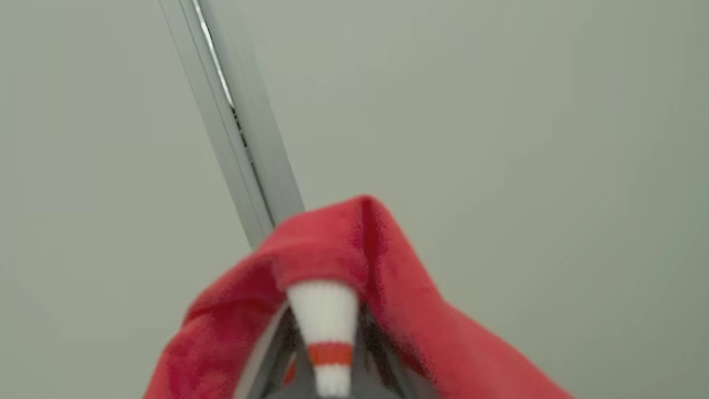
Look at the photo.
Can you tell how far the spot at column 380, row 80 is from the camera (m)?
0.641
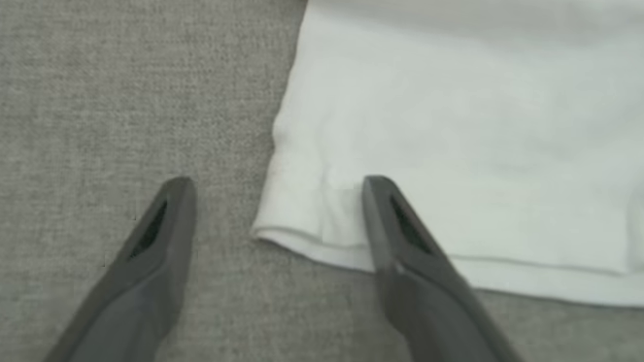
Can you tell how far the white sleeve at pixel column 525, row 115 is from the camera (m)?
0.123
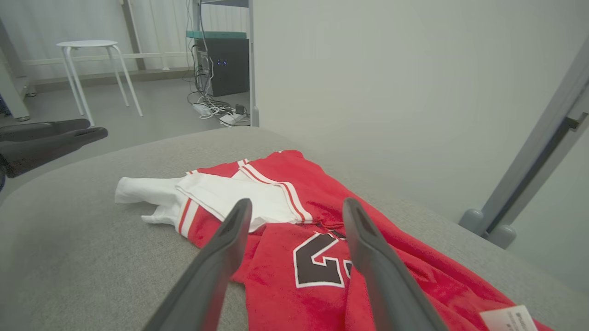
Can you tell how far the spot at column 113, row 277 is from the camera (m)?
0.205
